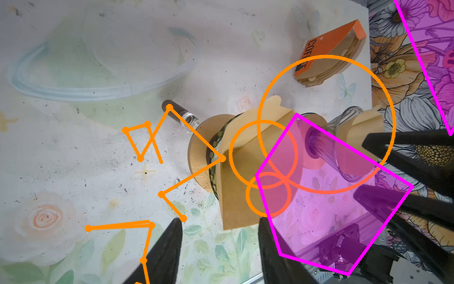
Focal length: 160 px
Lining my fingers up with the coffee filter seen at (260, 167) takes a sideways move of 44 millimetres right.
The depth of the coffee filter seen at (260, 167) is 174 millimetres.
